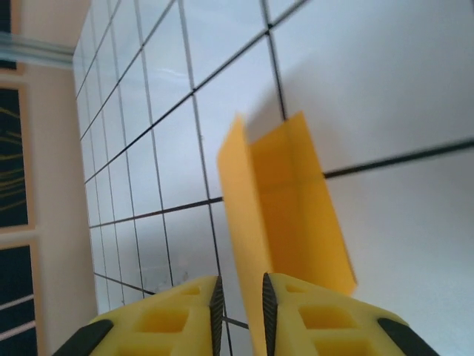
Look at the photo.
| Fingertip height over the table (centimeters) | 8.1 |
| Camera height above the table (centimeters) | 13.8 |
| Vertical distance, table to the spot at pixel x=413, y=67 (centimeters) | 0.0 |
